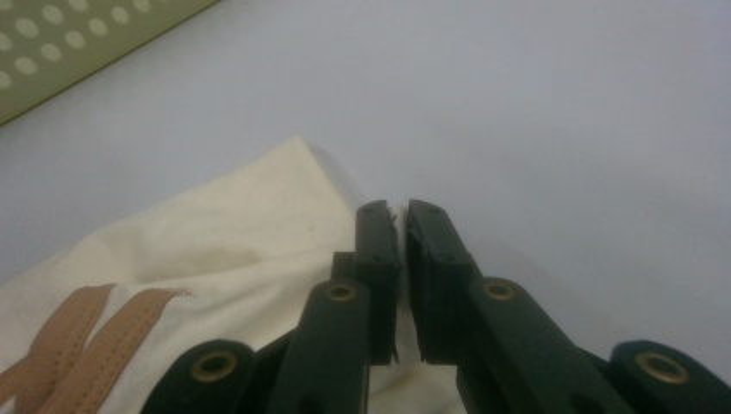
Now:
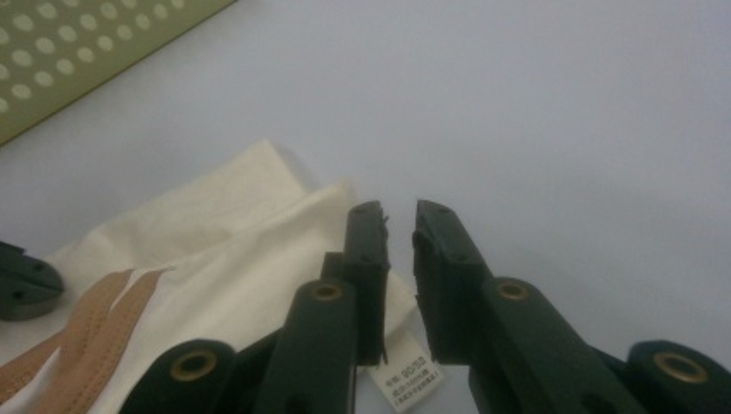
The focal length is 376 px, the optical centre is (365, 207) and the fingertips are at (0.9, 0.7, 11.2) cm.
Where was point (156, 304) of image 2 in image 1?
[160, 337]
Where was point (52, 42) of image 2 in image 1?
[35, 23]
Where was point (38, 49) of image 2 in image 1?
[19, 31]
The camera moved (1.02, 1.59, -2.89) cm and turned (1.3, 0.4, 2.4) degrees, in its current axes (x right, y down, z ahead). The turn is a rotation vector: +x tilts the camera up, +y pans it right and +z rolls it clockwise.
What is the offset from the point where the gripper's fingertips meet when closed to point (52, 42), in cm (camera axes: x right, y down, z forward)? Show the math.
In image 1: (35, 23)
Lens distortion: small
With the camera's turn undone = (35, 23) rotated by (-1.3, -0.4, -2.4) degrees = (27, 46)
Parallax in x = 27 - 52 = -25 px
Pixels from centre = 27 - 365 = -338 px
Depth = (focal length · move right - pixels from centre · move ahead) / parallax = (376 · 1.02 - (-338) · (-2.89)) / (-25) = (383.52 - 976.82) / (-25) = -593.3 / (-25) = 23.7 cm
Right of the camera ≈ -19.9 cm
Down from the camera ≈ -10.5 cm
From the fingertips = (right, down, depth) - fingertips = (-19.9, -10.5, 23.7) - (0.9, 0.7, 11.2) = (-20.8, -11.2, 12.5) cm
Between the fingers? no
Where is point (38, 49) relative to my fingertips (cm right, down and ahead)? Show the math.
In image 1: (19, 31)
Lens distortion: small
With the camera's turn undone = (19, 31) rotated by (-1.3, -0.4, -2.4) degrees = (11, 55)
Parallax in x = 11 - 38 = -27 px
Pixels from centre = 11 - 365 = -354 px
Depth = (focal length · move right - pixels from centre · move ahead) / parallax = (376 · 1.02 - (-354) · (-2.89)) / (-27) = (383.52 - 1023.06) / (-27) = -639.54 / (-27) = 23.7 cm
Right of the camera ≈ -20.8 cm
Down from the camera ≈ -10.0 cm
From the fingertips = (right, down, depth) - fingertips = (-20.8, -10.0, 23.7) - (0.9, 0.7, 11.2) = (-21.7, -10.7, 12.5) cm
Between the fingers? no
